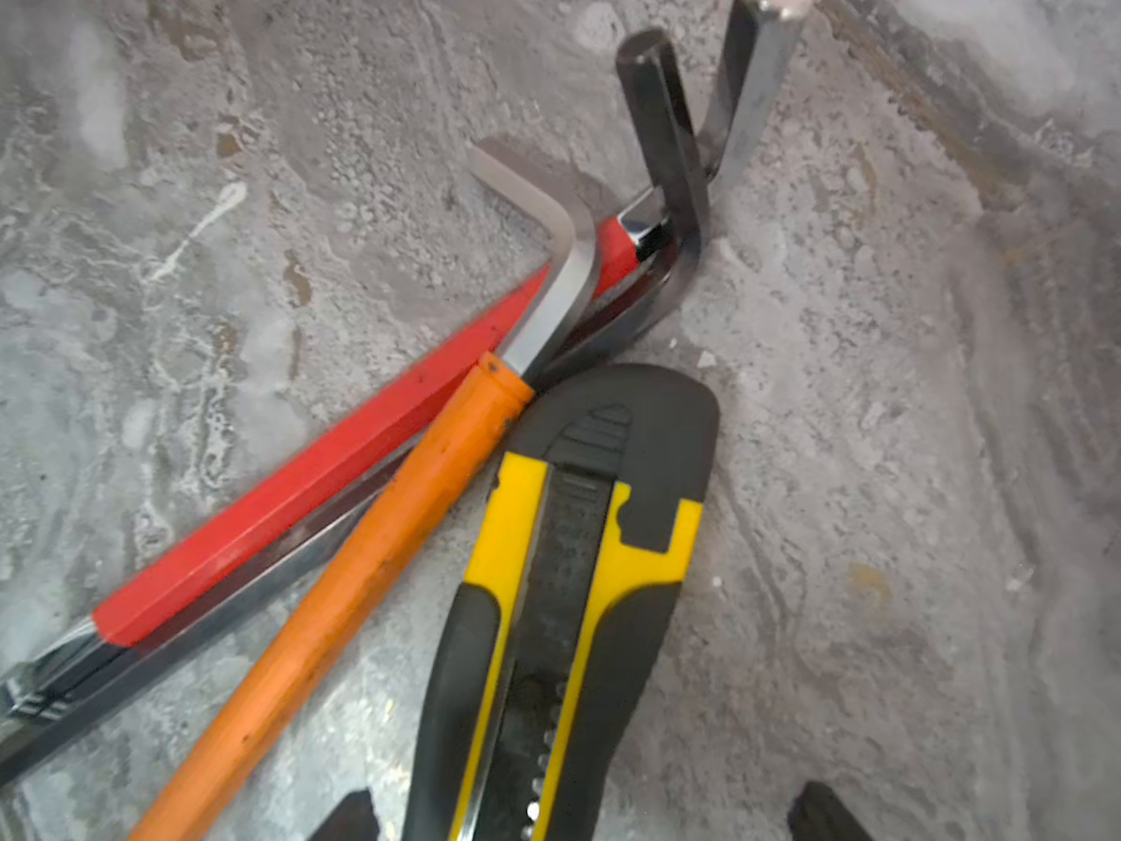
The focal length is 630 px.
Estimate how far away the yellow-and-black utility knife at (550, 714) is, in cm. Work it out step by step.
Physical span ≈ 3.5 cm
Edge pixels: (431, 676), (619, 737)
Span in the image = √((619 - 431)² + (737 - 676)²) = 198 px
Distance = focal length × physical span / span in the image = 630 × 3.5 / 198 = 11.1 cm
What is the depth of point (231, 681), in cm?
13.4
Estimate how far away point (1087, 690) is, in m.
0.120
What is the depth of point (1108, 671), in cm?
12.0
